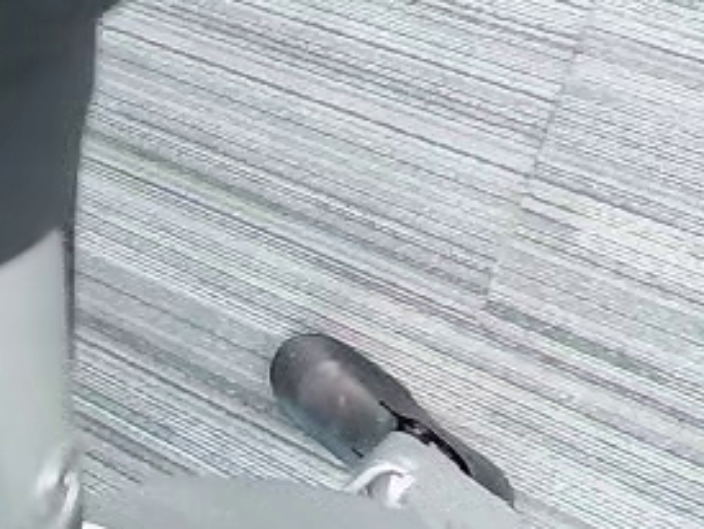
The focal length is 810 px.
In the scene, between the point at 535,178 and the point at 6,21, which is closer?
the point at 6,21

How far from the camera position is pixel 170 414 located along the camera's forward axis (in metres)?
0.60

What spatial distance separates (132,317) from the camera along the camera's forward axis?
2.035 ft

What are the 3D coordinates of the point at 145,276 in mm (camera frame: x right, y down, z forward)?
(-161, 10, 623)

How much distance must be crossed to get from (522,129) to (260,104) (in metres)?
0.20

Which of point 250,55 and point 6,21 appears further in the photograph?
point 250,55

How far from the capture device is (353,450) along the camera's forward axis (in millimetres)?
555

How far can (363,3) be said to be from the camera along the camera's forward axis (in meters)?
0.66

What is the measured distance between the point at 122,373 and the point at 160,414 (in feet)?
0.14

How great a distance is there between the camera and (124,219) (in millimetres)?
632

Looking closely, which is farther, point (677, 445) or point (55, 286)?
point (677, 445)

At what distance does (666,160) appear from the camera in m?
0.64

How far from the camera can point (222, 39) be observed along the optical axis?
0.66 metres

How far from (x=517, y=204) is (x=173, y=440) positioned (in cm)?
30.7

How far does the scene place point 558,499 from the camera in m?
0.61

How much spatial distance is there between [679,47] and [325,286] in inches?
12.40

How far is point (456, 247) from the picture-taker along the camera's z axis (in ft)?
2.05

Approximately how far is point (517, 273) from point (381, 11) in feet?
0.76

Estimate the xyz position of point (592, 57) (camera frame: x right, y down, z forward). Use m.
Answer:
(0.177, -0.158, 0.648)

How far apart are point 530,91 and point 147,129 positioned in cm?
29.9

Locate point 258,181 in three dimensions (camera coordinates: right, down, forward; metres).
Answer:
(-0.073, -0.065, 0.634)
